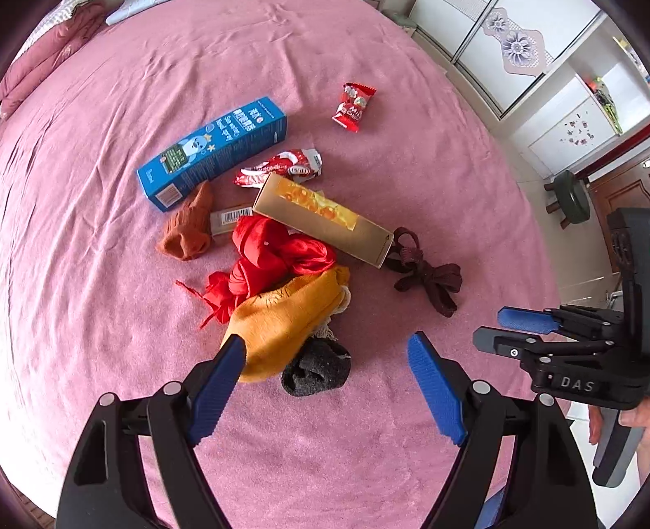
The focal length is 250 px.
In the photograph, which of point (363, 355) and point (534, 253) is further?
point (534, 253)

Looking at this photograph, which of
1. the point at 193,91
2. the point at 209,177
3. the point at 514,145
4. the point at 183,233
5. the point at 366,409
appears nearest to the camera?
the point at 183,233

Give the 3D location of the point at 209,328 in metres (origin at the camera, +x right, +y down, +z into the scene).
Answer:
(-0.114, 0.063, 0.227)

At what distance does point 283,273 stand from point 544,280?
0.418 m

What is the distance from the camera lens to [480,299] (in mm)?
274

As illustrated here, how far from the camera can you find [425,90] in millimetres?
361

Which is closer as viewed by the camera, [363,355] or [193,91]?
[363,355]

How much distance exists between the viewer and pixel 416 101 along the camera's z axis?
0.346 m

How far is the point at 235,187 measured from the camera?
10.49 inches

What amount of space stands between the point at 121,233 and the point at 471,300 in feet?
1.430

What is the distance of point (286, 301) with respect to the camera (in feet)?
0.614

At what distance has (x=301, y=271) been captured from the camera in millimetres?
211

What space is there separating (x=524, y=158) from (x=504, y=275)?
5.039 ft

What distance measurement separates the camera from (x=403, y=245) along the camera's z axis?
275 mm

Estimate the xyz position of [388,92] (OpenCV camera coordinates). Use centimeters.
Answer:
(10.3, -28.3, 33.8)

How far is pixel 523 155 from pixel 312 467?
185.1 cm

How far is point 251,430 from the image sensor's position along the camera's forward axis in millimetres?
209
